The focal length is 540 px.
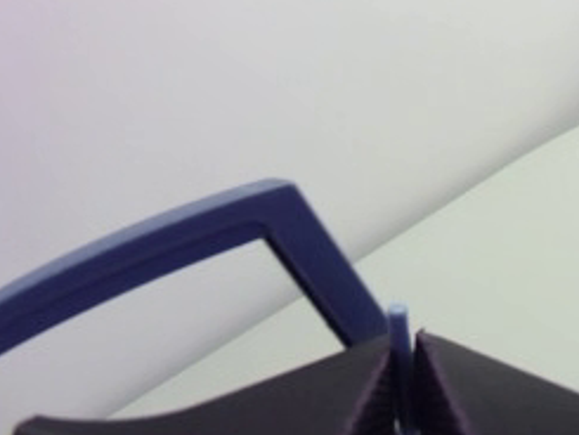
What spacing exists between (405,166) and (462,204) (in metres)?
0.078

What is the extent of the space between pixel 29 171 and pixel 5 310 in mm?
447

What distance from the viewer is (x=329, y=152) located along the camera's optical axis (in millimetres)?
571

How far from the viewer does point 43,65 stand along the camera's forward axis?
1.536 feet

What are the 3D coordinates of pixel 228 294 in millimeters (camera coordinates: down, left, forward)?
(80, 66, 559)

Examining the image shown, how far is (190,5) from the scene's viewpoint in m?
0.502

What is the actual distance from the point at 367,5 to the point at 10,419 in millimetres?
598

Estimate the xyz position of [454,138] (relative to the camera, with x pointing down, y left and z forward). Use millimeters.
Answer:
(-95, -196, 613)

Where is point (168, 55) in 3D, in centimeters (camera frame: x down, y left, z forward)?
(-15.6, 12.4, 50.5)

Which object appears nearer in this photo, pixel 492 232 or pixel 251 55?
pixel 492 232

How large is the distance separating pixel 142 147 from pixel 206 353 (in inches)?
8.75

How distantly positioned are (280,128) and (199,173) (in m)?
0.095

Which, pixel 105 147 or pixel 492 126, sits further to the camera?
pixel 492 126

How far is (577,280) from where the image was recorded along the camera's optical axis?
354mm

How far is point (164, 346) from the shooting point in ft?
1.787

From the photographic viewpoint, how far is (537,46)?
0.632m

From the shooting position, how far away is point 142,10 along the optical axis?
0.489 meters

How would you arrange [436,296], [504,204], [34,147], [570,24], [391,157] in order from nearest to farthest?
[436,296], [34,147], [504,204], [391,157], [570,24]

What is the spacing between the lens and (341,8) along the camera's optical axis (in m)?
0.548

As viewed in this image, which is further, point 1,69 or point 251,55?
point 251,55

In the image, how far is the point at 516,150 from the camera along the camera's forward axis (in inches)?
25.35

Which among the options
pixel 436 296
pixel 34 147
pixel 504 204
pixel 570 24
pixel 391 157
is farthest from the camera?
pixel 570 24

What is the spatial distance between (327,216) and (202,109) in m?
0.176
